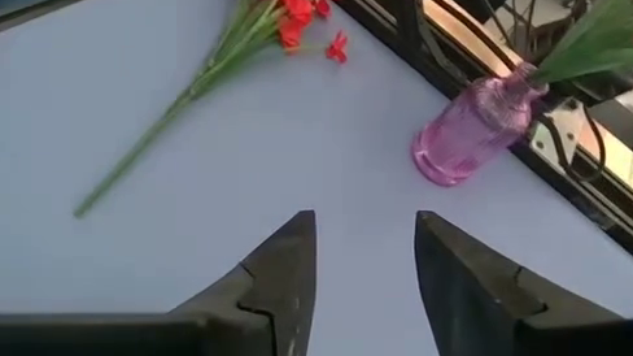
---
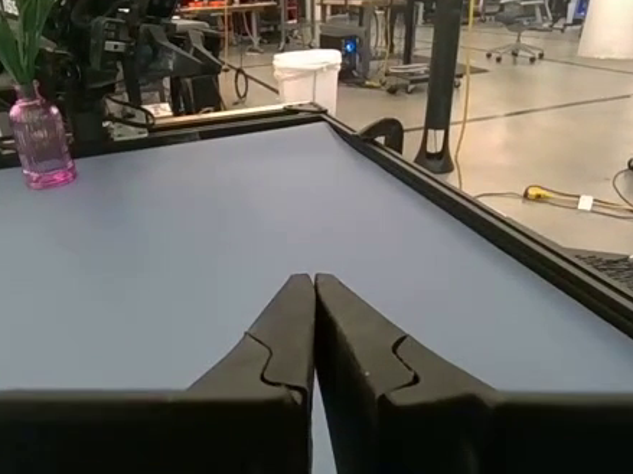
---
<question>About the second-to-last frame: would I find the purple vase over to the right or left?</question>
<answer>right</answer>
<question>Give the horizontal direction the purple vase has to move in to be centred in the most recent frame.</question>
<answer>right</answer>
